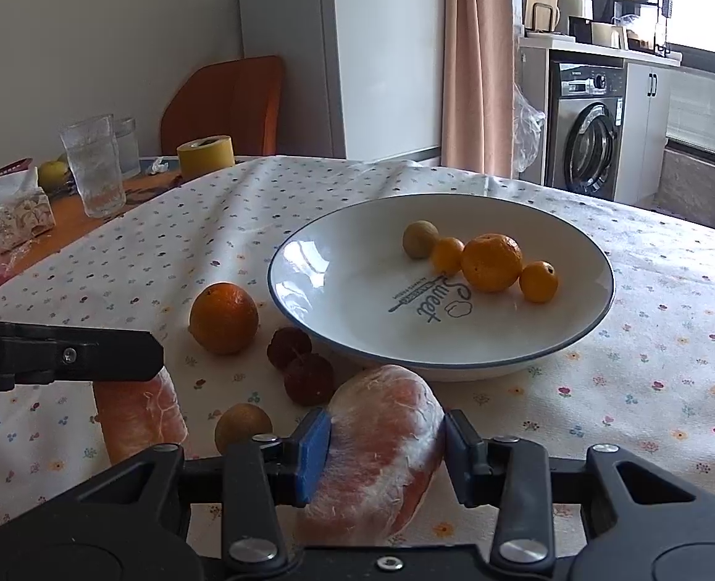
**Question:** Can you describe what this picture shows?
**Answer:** A black gripper holds a peeled pinkish piece of fruit over a table with a flowery white cloth, where more fruit lies in and around a white dish with a blue rim, and a washing machine stands in the background.

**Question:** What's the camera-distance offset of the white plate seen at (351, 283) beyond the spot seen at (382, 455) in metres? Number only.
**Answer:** 0.197

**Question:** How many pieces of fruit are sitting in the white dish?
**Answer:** Four

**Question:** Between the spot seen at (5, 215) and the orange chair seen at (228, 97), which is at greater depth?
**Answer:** orange chair

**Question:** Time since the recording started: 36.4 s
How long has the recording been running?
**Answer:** 36.4 s

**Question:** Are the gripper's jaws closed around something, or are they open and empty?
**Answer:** Closed around something

